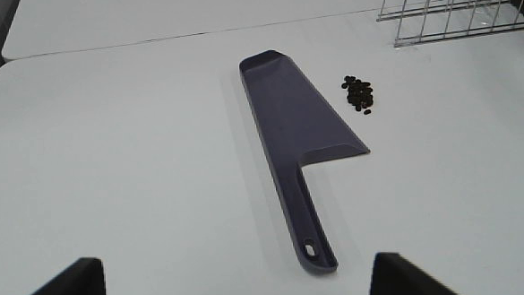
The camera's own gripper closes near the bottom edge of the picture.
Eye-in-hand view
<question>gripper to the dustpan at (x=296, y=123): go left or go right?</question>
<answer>right</answer>
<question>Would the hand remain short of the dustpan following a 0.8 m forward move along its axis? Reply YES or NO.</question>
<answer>NO</answer>
